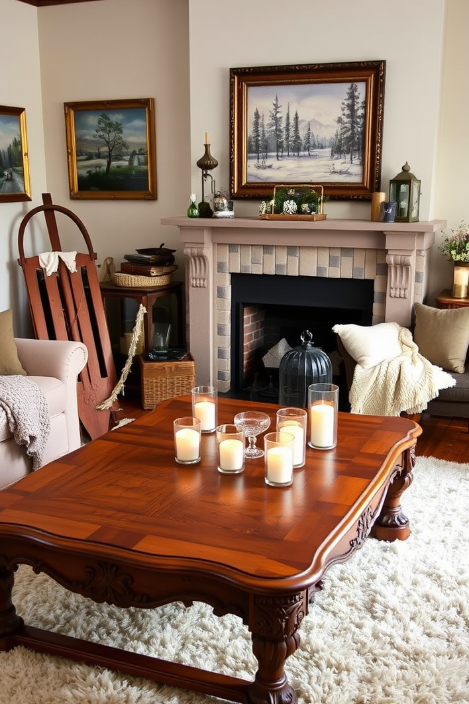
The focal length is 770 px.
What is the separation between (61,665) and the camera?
2201mm

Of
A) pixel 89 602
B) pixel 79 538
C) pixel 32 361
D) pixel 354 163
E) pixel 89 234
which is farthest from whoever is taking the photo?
pixel 89 234

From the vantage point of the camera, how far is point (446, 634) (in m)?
2.35

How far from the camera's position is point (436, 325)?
165 inches

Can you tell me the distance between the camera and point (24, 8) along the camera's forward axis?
17.0ft

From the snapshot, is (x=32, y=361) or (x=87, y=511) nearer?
(x=87, y=511)

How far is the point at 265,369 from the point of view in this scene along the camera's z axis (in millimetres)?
5221

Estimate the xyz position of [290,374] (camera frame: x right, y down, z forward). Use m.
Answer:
(0.27, 0.11, 3.70)

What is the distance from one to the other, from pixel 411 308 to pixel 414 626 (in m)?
2.41

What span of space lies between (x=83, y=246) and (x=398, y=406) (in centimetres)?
264

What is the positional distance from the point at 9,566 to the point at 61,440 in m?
1.55

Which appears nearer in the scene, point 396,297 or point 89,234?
point 396,297

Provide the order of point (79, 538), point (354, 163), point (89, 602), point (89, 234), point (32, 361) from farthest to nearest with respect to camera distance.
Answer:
point (89, 234) > point (354, 163) > point (32, 361) > point (89, 602) > point (79, 538)

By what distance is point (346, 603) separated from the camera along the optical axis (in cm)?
251

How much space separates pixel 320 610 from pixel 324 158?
116 inches

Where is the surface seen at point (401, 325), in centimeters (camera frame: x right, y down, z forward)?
(96, -15, 447)

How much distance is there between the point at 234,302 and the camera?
16.3 ft

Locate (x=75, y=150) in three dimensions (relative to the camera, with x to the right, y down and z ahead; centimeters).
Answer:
(-109, -138, 537)

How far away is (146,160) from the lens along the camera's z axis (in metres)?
5.21

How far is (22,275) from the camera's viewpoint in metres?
5.26

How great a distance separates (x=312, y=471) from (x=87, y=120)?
3.66 metres

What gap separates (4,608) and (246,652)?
0.73 meters

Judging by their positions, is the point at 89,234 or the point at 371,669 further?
the point at 89,234
